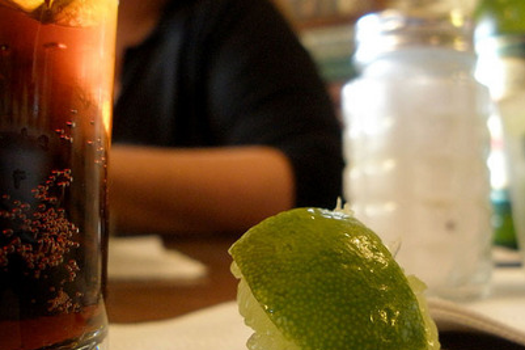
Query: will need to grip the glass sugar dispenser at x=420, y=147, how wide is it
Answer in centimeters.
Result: 4.4
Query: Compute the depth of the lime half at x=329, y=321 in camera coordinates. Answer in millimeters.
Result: 191
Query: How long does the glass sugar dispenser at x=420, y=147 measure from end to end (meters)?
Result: 0.089
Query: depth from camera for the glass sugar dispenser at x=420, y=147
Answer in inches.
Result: 11.4
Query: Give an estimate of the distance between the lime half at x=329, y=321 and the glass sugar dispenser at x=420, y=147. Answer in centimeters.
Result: 11.1
